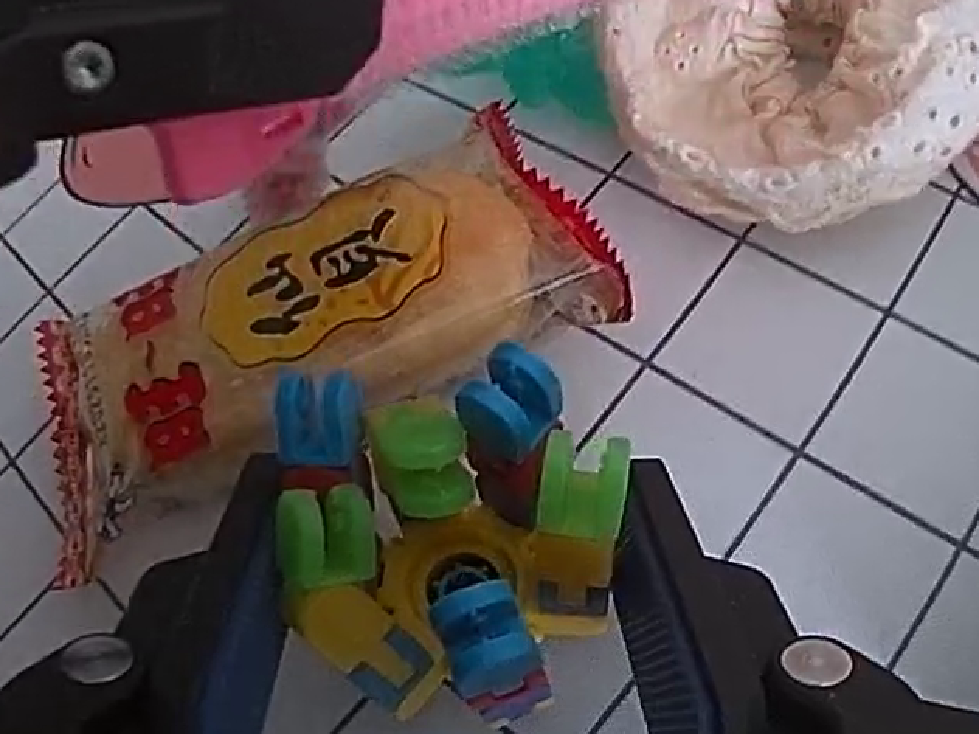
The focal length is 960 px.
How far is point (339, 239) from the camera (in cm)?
14.8
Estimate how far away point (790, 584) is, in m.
0.121
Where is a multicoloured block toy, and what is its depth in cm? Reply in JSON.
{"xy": [491, 560], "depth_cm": 10.0}
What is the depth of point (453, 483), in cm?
10.2
